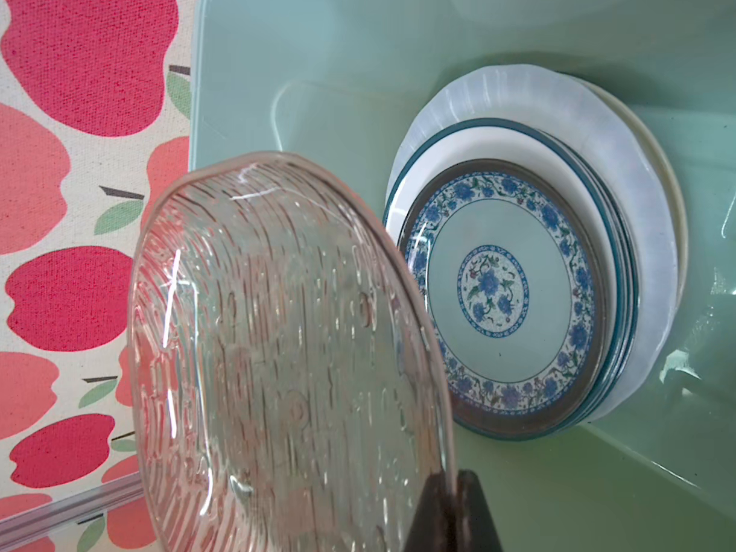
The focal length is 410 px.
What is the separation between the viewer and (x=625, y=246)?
17.8 cm

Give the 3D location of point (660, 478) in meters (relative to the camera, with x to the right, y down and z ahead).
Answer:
(0.183, 0.118, 0.225)

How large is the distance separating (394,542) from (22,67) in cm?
55.3

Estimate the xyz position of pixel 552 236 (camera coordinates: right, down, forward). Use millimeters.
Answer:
(100, -20, 202)

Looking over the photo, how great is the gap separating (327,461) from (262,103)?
20.0 cm

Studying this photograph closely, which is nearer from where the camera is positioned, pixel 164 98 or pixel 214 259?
pixel 214 259

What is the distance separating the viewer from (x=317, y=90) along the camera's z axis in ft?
0.891

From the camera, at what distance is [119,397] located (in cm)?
82.6

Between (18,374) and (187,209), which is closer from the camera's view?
(187,209)

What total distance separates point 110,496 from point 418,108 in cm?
98.4

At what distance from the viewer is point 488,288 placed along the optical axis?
9.65 inches

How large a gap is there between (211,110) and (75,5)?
0.321 meters

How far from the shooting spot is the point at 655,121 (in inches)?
8.49

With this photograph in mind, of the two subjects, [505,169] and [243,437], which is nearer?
[243,437]

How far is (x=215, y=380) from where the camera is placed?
0.602 ft

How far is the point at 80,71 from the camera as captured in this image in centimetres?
49.0

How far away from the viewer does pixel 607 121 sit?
0.175m

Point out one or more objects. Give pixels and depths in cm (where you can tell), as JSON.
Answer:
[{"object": "glass plate", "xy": [278, 395]}, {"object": "teal plate", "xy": [496, 294], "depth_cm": 24.1}]
